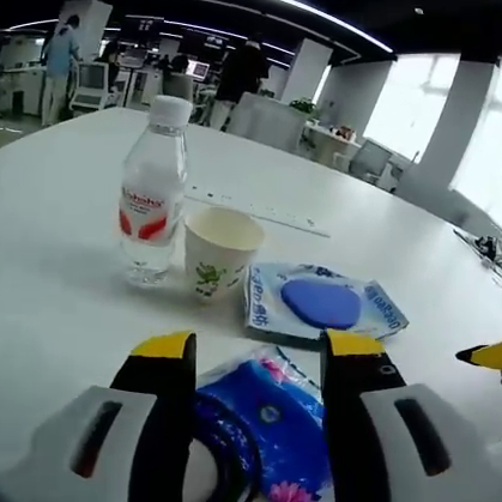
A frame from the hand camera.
<question>What distance separates the paper cup at (218, 252) from the camera?</question>
<answer>7.9 inches</answer>
<question>What's the 3D distance the blue floral packet at (267, 419) to the paper cup at (218, 252)?</question>
<answer>5.4 inches</answer>
<question>What's the physical length of the paper cup at (218, 252)?</question>
<answer>3.4 inches</answer>
